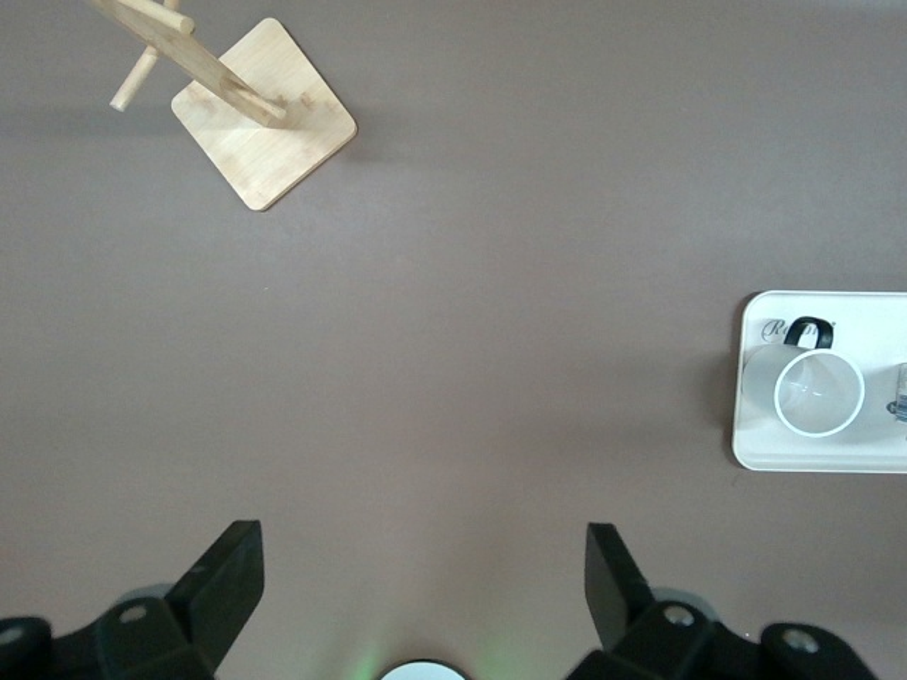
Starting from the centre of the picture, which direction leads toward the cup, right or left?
right
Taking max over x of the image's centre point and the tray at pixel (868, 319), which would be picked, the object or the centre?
the object
